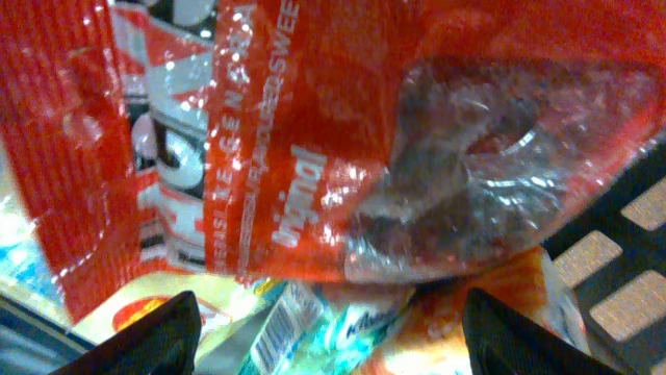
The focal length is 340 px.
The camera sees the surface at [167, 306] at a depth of 8 cm.
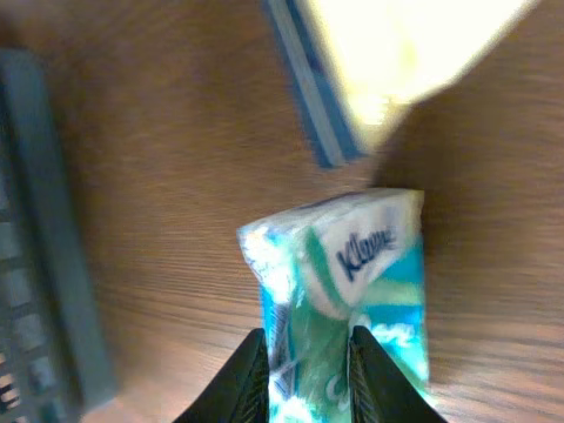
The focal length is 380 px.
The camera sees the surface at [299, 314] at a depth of 8 cm.
